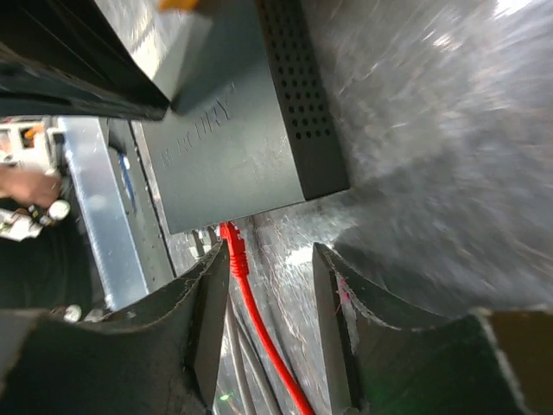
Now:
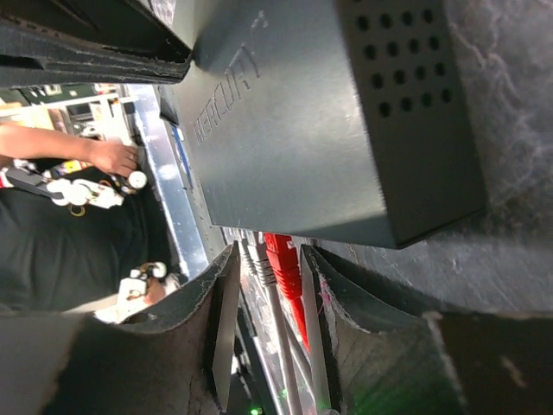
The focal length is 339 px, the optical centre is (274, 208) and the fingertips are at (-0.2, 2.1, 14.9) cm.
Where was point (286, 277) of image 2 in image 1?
[236, 260]
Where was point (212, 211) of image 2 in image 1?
[171, 220]
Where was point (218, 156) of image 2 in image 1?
[185, 171]
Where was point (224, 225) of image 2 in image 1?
[182, 230]
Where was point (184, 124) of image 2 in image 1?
[149, 152]
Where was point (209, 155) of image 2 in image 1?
[176, 173]
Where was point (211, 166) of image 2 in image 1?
[176, 180]
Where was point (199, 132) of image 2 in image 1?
[166, 158]
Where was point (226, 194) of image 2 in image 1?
[190, 199]
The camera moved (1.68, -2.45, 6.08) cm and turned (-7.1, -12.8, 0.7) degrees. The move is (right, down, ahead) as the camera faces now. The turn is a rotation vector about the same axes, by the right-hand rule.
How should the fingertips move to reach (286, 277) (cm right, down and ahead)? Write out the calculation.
Same point in image 1: (236, 260)
Lens distortion: small
Corrected for the turn = (236, 260) rotated by (7.1, 12.8, -0.7) degrees = (313, 217)
Disparity in y = 217 − 277 = -60 px
Pixels from centre = 217 − 208 = 9 px
Depth = (focal length × move down − pixels from centre × move ahead) / disparity = (339 × (-2.45) − 9 × 6.08) / (-60) = (-830.55 − 54.72) / (-60) = -885.27 / (-60) = 14.8 cm
Right of the camera = (x − centre x) × depth / focal length = (286 − 274) × 14.8 / 339 = 0.5 cm
Down from the camera = (y − centre y) × depth / focal length = (277 − 208) × 14.8 / 339 = 3.0 cm
Offset = (right, down, depth) − fingertips = (0.5, 3.0, 14.8) − (-0.2, 2.1, 14.9) = (0.7, 0.9, -0.1) cm
Between the fingers? yes
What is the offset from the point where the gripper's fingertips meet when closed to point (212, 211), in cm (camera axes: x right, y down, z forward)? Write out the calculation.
Same point in image 1: (171, 220)
Lens distortion: small
Corrected for the turn = (171, 220) rotated by (7.1, 12.8, -0.7) degrees = (249, 179)
Disparity in x = 249 − 212 = 37 px
Pixels from centre = 249 − 274 = -25 px
Depth = (focal length × move right − pixels from centre × move ahead) / disparity = (339 × 1.68 − (-25) × 6.08) / 37 = (569.52 − (-152)) / 37 = 721.52 / 37 = 19.5 cm
Right of the camera = (x − centre x) × depth / focal length = (212 − 274) × 19.5 / 339 = -3.6 cm
Down from the camera = (y − centre y) × depth / focal length = (211 − 208) × 19.5 / 339 = 0.2 cm
Offset = (right, down, depth) − fingertips = (-3.6, 0.2, 19.5) − (-0.2, 2.1, 14.9) = (-3.4, -1.9, 4.6) cm
Between the fingers? no
